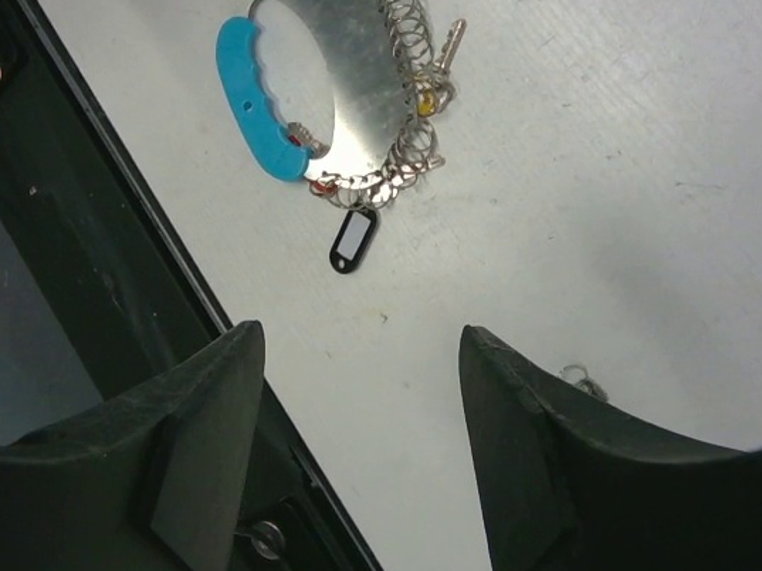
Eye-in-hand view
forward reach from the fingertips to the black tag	0.17m
